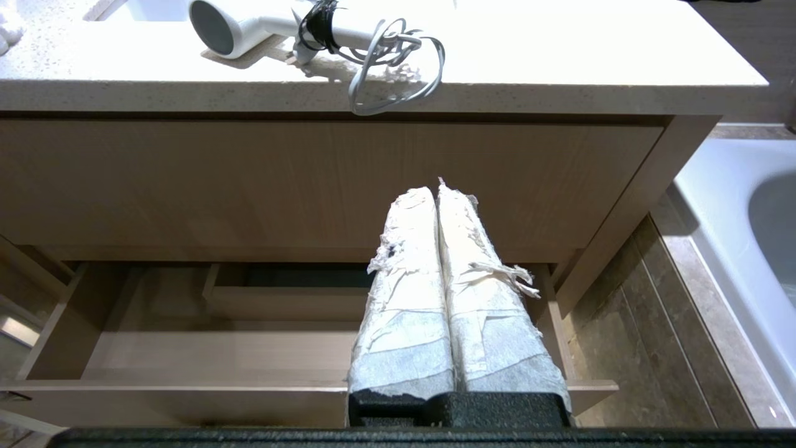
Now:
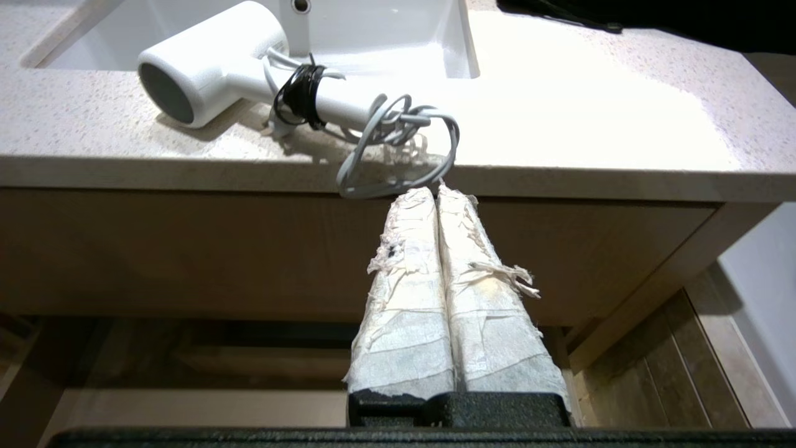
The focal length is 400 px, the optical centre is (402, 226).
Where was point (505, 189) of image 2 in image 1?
[485, 105]
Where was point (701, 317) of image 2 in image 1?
[664, 236]
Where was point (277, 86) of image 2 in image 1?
[301, 16]
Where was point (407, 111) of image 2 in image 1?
[402, 32]
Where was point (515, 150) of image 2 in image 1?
[491, 71]
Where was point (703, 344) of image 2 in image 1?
[665, 259]
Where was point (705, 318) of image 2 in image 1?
[667, 237]
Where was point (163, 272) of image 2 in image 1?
[195, 206]
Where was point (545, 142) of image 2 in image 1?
[516, 66]
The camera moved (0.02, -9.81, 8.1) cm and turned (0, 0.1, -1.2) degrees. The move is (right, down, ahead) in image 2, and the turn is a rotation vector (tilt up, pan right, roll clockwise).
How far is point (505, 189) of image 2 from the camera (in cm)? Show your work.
In image 1: (485, 105)
Lens distortion: small
With the camera's turn undone = (485, 105) rotated by (0, -0.1, 1.2) degrees = (487, 107)
Parallax in y = 107 − 189 = -82 px
Pixels from centre = 107 − 226 = -119 px
Depth = (focal length × move down − pixels from centre × move ahead) / parallax = (400 × (-9.81) − (-119) × 8.1) / (-82) = (-3924 − (-963.9)) / (-82) = -2960.1 / (-82) = 36.1 cm
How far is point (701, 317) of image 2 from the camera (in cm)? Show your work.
In image 1: (664, 236)
Lens distortion: small
With the camera's turn undone = (664, 236) rotated by (0, -0.1, 1.2) degrees = (663, 241)
Parallax in y = 241 − 317 = -76 px
Pixels from centre = 241 − 226 = 15 px
Depth = (focal length × move down − pixels from centre × move ahead) / parallax = (400 × (-9.81) − 15 × 8.1) / (-76) = (-3924 − 121.5) / (-76) = -4045.5 / (-76) = 53.2 cm
